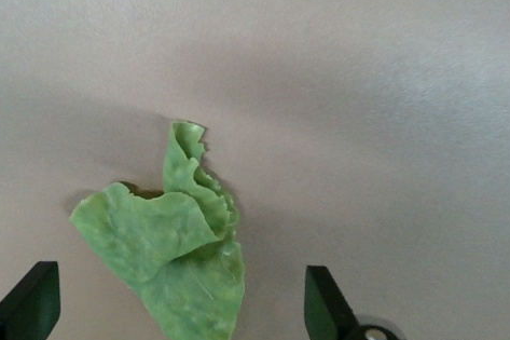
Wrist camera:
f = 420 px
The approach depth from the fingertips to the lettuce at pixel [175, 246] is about 6.6 centimeters.
